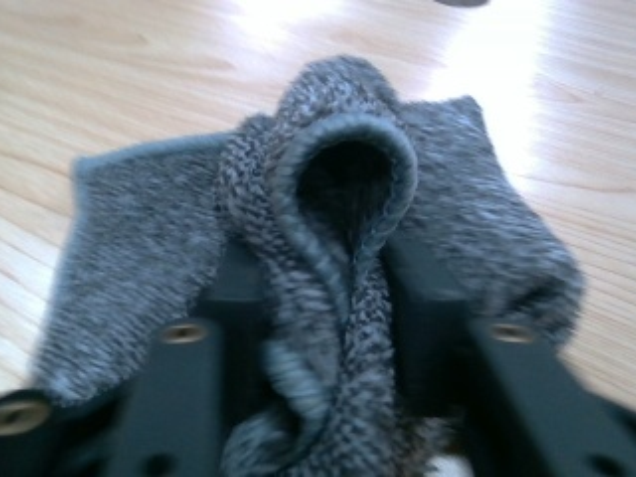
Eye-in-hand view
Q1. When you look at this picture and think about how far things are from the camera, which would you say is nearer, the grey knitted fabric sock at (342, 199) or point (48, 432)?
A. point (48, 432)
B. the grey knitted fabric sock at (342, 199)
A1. A.

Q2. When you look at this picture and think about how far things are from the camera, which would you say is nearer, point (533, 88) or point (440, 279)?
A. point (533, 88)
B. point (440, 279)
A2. B.

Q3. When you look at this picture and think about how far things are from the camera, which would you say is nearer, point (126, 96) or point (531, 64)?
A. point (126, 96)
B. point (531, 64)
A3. A.

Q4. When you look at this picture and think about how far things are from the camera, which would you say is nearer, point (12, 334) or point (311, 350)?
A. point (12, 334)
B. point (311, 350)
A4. B.

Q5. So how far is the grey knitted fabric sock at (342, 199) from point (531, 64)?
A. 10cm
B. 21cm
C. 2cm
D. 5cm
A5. B.

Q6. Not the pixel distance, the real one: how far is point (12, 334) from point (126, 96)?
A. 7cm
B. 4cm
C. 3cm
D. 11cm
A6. D.

